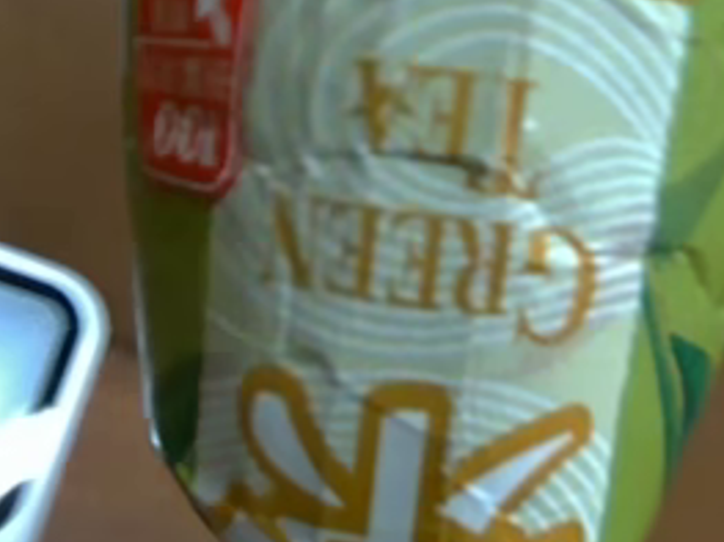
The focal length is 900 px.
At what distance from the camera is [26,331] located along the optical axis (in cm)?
29.8

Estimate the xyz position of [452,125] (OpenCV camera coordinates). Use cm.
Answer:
(0.6, -0.9, 5.6)

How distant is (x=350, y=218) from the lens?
5.8 centimetres

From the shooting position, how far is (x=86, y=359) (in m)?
0.30

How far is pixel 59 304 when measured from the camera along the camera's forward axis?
305 millimetres

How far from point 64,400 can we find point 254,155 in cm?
25.6

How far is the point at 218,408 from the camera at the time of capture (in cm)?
6.5

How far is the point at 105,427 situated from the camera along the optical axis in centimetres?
38.4

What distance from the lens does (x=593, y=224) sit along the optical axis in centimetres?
5.9

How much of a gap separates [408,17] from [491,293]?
1.8 centimetres

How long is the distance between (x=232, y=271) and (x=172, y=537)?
1.076ft

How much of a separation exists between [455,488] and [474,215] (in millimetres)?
18

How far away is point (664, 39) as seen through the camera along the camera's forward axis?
0.06 metres

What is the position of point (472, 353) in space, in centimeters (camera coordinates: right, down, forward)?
(0.7, 0.5, 5.9)

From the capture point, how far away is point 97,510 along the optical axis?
14.17 inches

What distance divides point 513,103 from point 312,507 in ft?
0.10

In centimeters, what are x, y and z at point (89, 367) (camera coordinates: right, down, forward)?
(-8.9, 3.1, 30.3)
